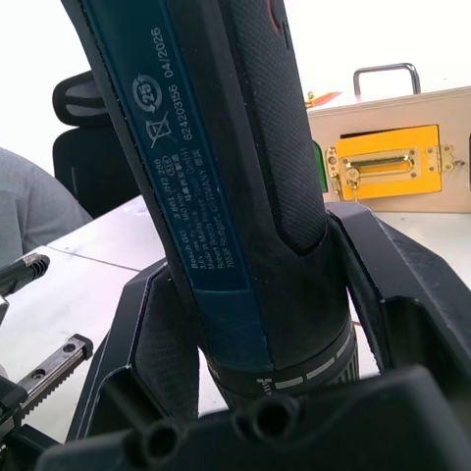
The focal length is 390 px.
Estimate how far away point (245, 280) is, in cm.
7.0
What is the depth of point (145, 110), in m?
0.06
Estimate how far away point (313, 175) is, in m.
0.07
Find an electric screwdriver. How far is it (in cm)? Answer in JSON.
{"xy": [197, 76], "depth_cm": 5.9}
